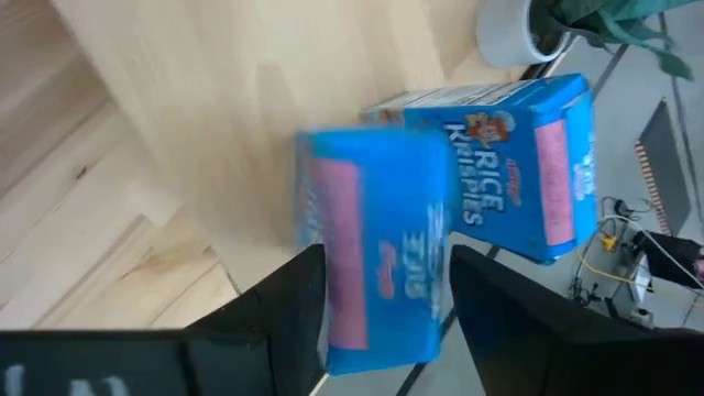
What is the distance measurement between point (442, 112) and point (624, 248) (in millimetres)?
3648

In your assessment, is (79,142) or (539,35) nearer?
(79,142)

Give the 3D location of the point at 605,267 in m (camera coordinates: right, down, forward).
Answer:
(2.060, 0.560, 2.886)

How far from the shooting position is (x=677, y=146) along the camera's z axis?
315.9 centimetres

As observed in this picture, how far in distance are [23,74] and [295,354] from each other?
0.31 m

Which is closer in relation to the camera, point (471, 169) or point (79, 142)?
point (471, 169)

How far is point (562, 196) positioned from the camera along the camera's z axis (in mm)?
143

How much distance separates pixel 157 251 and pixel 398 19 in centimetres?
27.8

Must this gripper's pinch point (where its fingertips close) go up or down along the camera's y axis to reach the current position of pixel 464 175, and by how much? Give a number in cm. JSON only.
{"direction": "up", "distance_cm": 3.0}

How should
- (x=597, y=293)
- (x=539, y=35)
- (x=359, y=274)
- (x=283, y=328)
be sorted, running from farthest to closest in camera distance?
(x=597, y=293) > (x=539, y=35) > (x=359, y=274) > (x=283, y=328)

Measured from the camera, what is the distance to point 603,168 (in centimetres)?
262.9

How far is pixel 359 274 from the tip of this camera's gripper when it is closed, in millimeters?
10

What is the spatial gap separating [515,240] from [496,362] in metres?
0.10

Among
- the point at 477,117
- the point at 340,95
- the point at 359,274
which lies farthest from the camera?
the point at 340,95

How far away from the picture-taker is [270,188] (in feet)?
0.69

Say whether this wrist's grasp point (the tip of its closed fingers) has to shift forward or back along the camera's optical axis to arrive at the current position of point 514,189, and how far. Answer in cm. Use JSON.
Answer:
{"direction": "forward", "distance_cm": 4.3}

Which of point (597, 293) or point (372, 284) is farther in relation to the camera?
point (597, 293)

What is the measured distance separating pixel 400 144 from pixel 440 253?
36 millimetres

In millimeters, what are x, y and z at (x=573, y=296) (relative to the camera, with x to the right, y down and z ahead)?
(1669, 737, 2682)

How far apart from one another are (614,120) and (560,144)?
313.1cm

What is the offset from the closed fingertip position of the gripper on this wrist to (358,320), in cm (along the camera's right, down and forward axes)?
(-0.9, 1.9, 0.0)

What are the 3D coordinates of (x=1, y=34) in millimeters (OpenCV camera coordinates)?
(-240, -112, 242)

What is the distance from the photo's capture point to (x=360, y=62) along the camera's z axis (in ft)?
0.73

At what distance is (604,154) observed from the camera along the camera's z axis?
2607mm

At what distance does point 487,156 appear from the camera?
0.511ft

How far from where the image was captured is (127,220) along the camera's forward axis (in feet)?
0.99

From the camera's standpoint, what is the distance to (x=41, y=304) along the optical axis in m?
0.28
